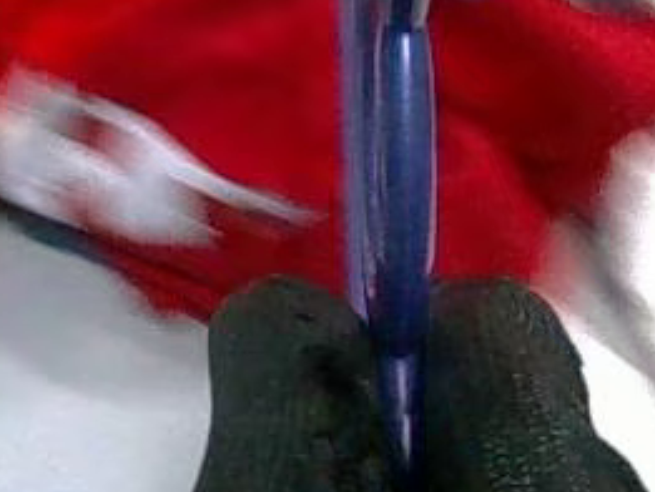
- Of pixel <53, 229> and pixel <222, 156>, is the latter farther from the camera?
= no
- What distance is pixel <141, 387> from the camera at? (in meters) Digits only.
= 0.266
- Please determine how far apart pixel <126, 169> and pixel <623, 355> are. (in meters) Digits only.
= 0.159
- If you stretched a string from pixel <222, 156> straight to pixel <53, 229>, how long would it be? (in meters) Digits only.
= 0.072
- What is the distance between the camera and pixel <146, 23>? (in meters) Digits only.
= 0.272
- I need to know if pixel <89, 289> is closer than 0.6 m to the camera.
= yes
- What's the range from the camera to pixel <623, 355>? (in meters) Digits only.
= 0.310
